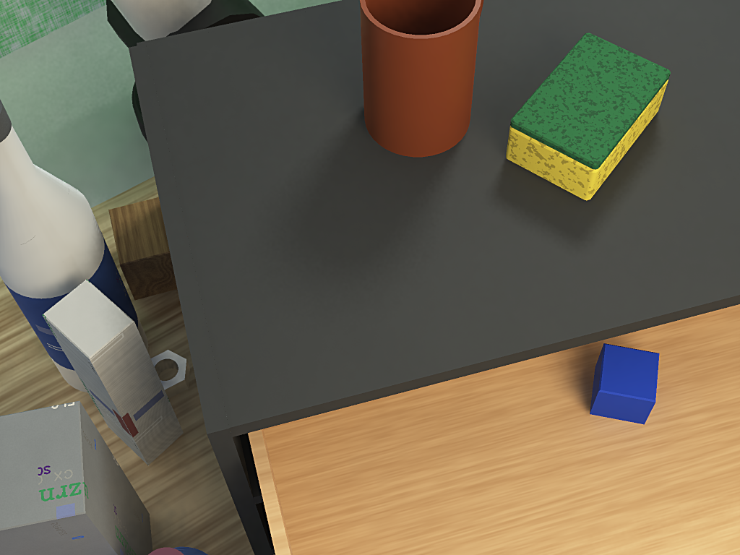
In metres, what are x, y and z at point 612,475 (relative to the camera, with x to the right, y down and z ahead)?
(0.156, 0.128, 0.641)

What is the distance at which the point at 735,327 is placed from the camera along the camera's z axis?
697 millimetres

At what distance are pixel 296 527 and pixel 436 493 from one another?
92 millimetres

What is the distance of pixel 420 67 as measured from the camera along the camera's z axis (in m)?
0.582

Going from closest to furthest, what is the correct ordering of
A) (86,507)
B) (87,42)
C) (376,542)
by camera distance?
(86,507)
(376,542)
(87,42)

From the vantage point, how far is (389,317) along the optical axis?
586 mm

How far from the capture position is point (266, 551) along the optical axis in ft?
2.400

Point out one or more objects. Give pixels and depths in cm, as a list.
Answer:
- sponge [586,115]: 61.7 cm
- block [624,384]: 63.6 cm

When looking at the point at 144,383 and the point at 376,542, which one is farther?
the point at 144,383

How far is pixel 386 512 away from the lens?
63.1 cm

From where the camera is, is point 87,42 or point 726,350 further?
point 87,42

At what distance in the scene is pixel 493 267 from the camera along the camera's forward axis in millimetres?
603

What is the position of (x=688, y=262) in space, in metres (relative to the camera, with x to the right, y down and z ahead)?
(0.192, -0.009, 0.602)

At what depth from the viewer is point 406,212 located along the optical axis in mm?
627

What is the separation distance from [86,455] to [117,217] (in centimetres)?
30.7

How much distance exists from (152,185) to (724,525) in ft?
1.910

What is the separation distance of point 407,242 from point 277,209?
86 mm

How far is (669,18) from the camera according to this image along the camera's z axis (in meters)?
0.714
